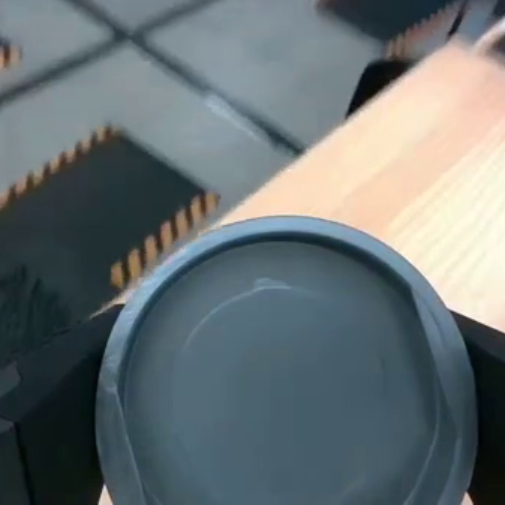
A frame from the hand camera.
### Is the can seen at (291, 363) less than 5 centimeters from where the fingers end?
yes

